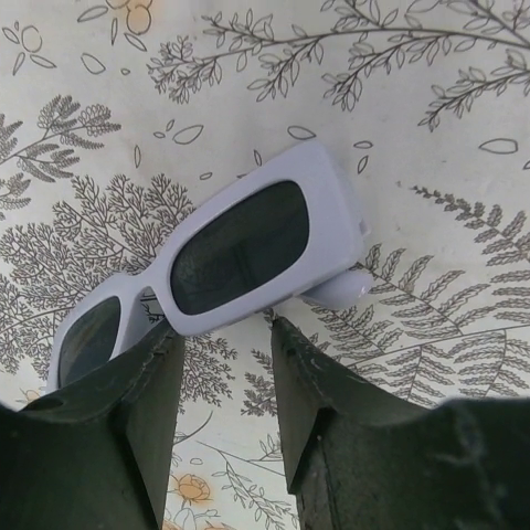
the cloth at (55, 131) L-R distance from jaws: 6.2 cm left
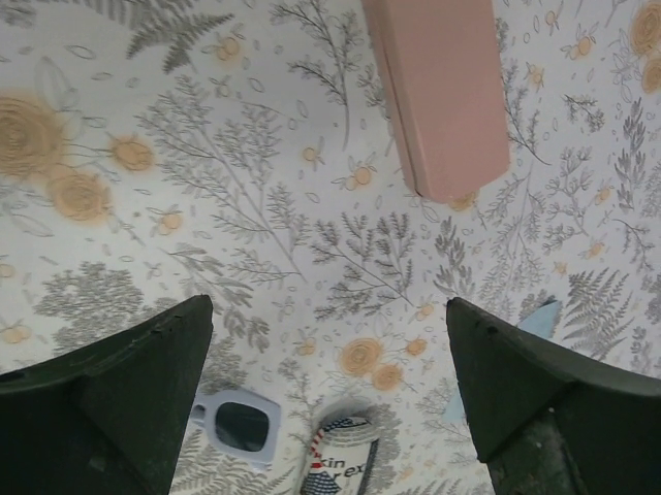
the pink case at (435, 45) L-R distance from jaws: 6.2 cm right
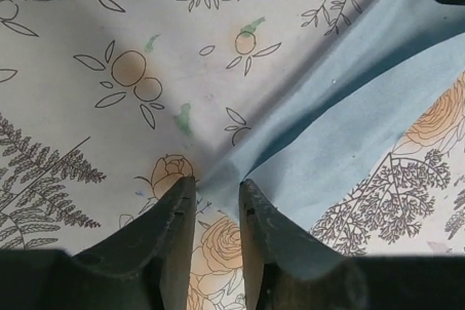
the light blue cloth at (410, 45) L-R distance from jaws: 7.9 cm right
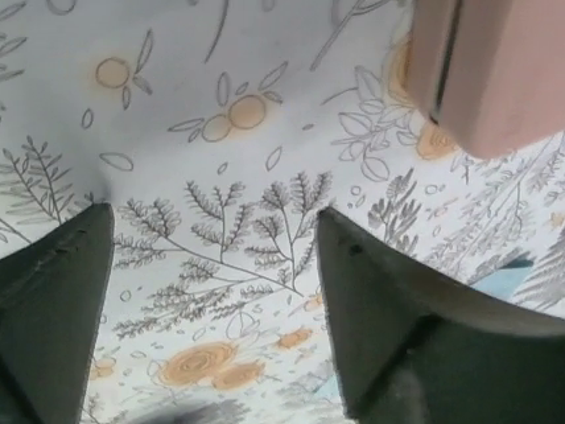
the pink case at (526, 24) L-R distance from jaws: 7.0 cm right
